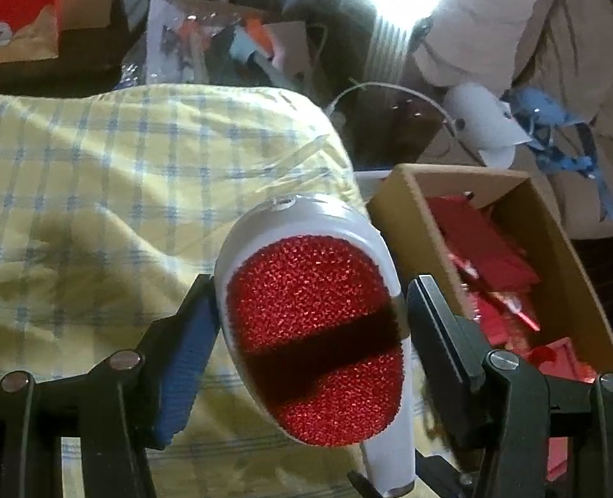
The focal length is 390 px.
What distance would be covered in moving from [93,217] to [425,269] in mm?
293

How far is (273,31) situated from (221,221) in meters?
0.600

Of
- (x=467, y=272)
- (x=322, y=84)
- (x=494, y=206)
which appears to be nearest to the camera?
(x=467, y=272)

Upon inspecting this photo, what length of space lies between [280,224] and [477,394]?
6.3 cm

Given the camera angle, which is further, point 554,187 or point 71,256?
point 554,187

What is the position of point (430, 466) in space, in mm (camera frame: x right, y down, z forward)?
(68, 127, 193)

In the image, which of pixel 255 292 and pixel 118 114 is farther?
pixel 118 114

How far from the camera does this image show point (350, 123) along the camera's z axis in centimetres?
62.0

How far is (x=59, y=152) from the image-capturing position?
283 millimetres

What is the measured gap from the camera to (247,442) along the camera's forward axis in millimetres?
247

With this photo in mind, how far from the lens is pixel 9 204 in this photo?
0.254 meters

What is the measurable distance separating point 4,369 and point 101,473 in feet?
0.778

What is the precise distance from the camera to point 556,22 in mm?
960

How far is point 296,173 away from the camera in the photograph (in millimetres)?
371

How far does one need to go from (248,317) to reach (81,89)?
0.680m

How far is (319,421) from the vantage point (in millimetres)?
114

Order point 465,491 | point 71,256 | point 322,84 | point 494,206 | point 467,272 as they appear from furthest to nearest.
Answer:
point 322,84, point 494,206, point 467,272, point 71,256, point 465,491

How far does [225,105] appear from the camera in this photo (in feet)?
1.252

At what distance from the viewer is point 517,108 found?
940 millimetres

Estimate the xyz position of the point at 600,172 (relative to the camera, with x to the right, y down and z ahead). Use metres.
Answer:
(0.974, -0.209, 1.022)

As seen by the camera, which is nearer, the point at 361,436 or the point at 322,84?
the point at 361,436

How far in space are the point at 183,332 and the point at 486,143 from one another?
0.840 m

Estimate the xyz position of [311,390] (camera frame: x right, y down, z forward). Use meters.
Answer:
(0.001, 0.042, 0.111)
